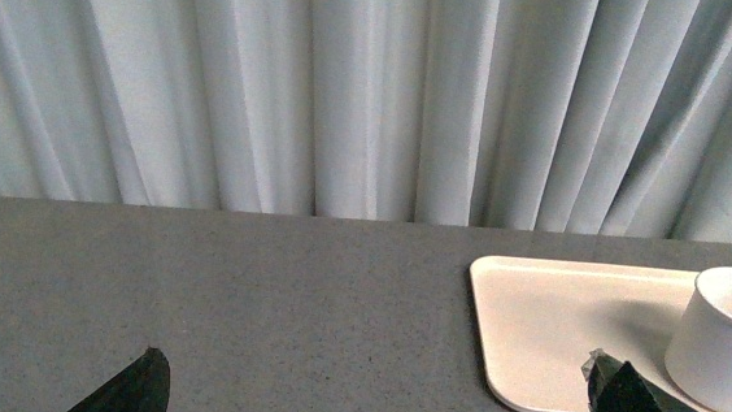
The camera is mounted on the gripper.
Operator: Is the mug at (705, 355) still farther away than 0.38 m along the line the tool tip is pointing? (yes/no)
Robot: no
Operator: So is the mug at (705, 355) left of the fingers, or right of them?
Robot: right
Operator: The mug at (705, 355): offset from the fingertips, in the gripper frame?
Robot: right: 0.275 m / down: 0.185 m / forward: 0.220 m
